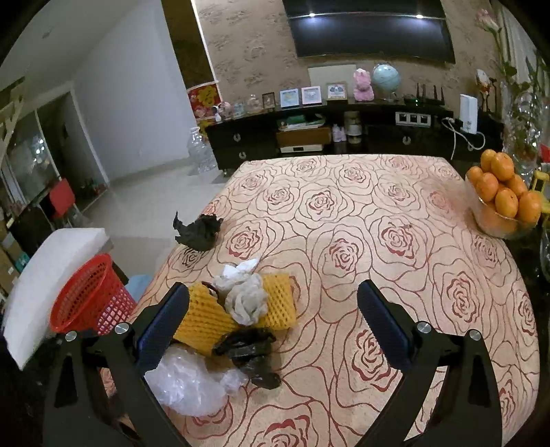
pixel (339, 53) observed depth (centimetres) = 105
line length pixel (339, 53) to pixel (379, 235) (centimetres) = 145
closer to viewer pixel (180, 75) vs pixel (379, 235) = pixel (379, 235)
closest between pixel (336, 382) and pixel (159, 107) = pixel (336, 382)
